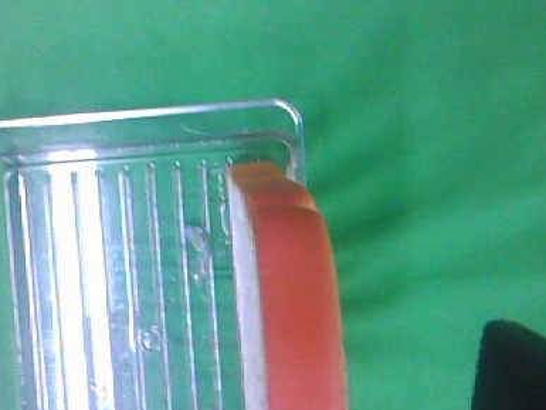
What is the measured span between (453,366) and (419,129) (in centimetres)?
10.1

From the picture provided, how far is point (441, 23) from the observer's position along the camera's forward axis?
0.303 meters

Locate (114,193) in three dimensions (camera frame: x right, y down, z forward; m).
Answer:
(-0.069, -0.005, 0.303)

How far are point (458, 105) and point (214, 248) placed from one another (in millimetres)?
118

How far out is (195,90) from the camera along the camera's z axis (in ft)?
0.995

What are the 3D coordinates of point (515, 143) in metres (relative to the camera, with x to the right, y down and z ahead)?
(0.099, -0.025, 0.307)

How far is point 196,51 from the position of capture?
0.301 m

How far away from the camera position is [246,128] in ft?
0.997

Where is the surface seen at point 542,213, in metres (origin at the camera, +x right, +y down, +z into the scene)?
(0.111, 0.003, 0.308)

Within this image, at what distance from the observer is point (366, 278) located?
12.14 inches

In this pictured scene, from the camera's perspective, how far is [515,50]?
30.4 centimetres

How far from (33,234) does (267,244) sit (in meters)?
0.164

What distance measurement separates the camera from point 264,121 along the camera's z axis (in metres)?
0.304

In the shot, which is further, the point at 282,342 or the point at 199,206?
the point at 199,206

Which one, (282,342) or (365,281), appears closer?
(282,342)

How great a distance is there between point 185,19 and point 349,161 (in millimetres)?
92

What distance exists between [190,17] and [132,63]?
0.032 m

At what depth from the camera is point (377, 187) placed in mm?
307

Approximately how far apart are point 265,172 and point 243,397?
11.2cm

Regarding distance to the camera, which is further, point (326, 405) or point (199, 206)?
point (199, 206)

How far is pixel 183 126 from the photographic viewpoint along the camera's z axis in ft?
1.002
